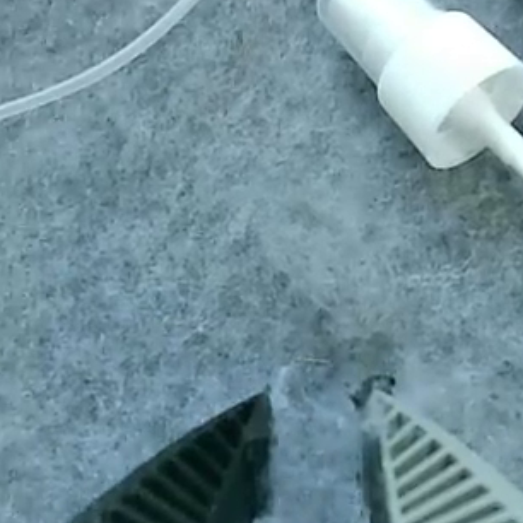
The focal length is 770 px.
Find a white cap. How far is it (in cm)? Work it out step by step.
Location: (453, 86)
Edge pixels: (391, 117), (491, 34)
Span in the image = √((491 − 391)² + (117 − 34)²) = 130 px
True span ≈ 2.1 cm
Distance from the camera = focal length × true span / span in the image = 770 × 2.1 / 130 = 12.4 cm
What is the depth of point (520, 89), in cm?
13.3
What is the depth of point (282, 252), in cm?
15.2
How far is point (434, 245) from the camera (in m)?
0.14
